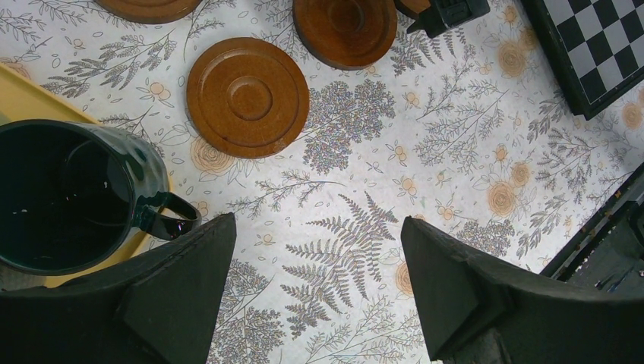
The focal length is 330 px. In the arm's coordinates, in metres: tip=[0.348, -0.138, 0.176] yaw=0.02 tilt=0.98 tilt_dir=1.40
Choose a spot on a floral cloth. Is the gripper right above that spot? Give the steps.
Floral cloth: pixel (443, 139)
Spot straight below the gripper: (271, 219)
Gap right in the picture ≈ 0.190 m
Gap up in the picture ≈ 0.088 m
Picture right, in the arm's axes = (cos(yaw), sin(yaw)) = (cos(0.02), sin(0.02)) = (1.000, 0.020)
Picture up, in the arm's axes = (-sin(yaw), cos(yaw)) = (-0.020, 1.000)
Move = gap right × picture right + gap up × picture up = 0.190 × (1.000, 0.020) + 0.088 × (-0.020, 1.000) = (0.188, 0.092) m
New position = tip + move = (0.348, -0.138) + (0.188, 0.092) = (0.536, -0.046) m
Distance to move = √(0.188² + 0.092²) = 0.209 m
Lined up (within 0.02 m)? 0.209 ≥ 0.02, so no
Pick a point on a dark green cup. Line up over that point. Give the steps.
Dark green cup: pixel (86, 193)
Spot straight below the gripper: (271, 219)
Gap right in the picture ≈ -0.147 m
Gap up in the picture ≈ 0.020 m
Picture right, in the arm's axes = (cos(yaw), sin(yaw)) = (cos(0.02), sin(0.02)) = (1.000, 0.020)
Picture up, in the arm's axes = (-sin(yaw), cos(yaw)) = (-0.020, 1.000)
Move = gap right × picture right + gap up × picture up = -0.147 × (1.000, 0.020) + 0.020 × (-0.020, 1.000) = (-0.147, 0.017) m
New position = tip + move = (0.348, -0.138) + (-0.147, 0.017) = (0.201, -0.121) m
Distance to move = √((-0.147)² + 0.017²) = 0.148 m
Lined up already (within 0.02 m)? 0.148 ≥ 0.02, so no
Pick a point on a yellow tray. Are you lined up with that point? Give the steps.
Yellow tray: pixel (27, 102)
Spot straight below the gripper: (271, 219)
Gap right in the picture ≈ -0.192 m
Gap up in the picture ≈ 0.091 m
Picture right, in the arm's axes = (cos(yaw), sin(yaw)) = (cos(0.02), sin(0.02)) = (1.000, 0.020)
Picture up, in the arm's axes = (-sin(yaw), cos(yaw)) = (-0.020, 1.000)
Move = gap right × picture right + gap up × picture up = -0.192 × (1.000, 0.020) + 0.091 × (-0.020, 1.000) = (-0.194, 0.087) m
New position = tip + move = (0.348, -0.138) + (-0.194, 0.087) = (0.154, -0.051) m
Distance to move = √((-0.194)² + 0.087²) = 0.213 m
Lined up (within 0.02 m)? 0.213 ≥ 0.02, so no
